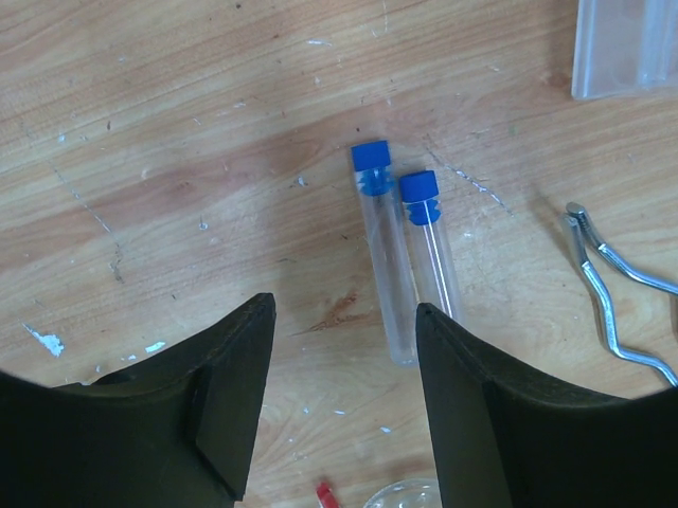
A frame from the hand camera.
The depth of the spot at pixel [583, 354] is 165 mm.
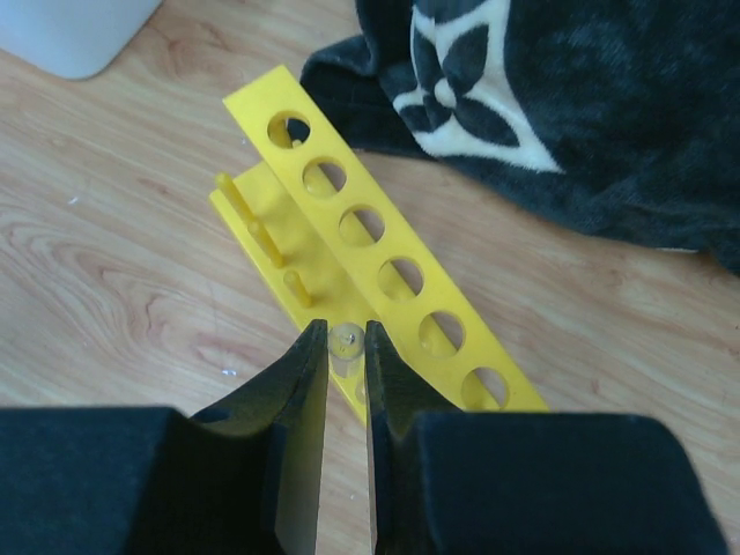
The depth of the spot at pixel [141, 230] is 309 mm.
